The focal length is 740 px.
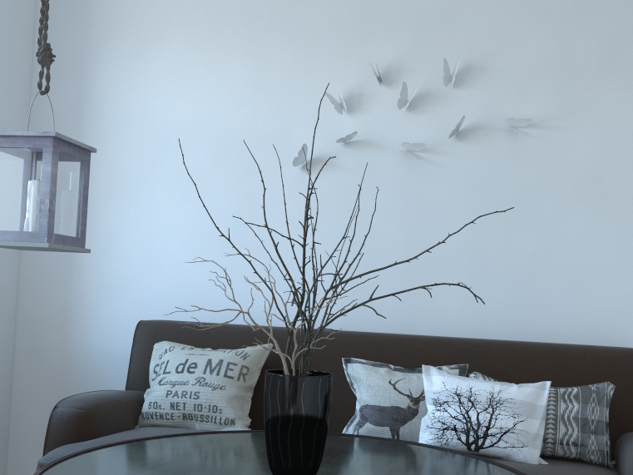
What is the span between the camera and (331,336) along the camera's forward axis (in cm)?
300

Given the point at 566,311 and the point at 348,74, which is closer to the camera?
the point at 566,311

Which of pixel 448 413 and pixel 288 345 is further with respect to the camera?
pixel 448 413

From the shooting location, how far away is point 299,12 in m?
3.39

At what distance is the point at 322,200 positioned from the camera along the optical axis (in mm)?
3287

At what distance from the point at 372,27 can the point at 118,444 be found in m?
2.07

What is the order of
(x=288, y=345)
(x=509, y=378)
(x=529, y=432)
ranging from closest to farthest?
(x=288, y=345)
(x=529, y=432)
(x=509, y=378)

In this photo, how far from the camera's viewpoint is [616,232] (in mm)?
2957

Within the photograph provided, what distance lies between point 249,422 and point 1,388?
144cm

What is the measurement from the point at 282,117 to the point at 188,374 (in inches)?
48.5

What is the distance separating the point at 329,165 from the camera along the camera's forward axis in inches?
130

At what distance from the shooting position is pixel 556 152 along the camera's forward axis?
10.0ft

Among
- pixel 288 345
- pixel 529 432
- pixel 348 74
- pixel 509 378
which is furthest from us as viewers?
pixel 348 74

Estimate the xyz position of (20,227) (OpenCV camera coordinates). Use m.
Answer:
(-0.82, -0.03, 2.09)

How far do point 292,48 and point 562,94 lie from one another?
1206 millimetres

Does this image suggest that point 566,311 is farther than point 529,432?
Yes

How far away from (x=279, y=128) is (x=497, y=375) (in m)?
1.46

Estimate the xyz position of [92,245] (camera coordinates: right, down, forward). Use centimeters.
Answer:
(-106, 4, 355)

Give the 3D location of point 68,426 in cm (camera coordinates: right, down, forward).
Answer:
(-87, 67, 261)

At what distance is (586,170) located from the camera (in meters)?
3.01

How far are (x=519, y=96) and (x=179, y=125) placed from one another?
1.54 meters

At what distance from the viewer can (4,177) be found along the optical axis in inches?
83.0

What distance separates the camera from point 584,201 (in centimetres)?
300
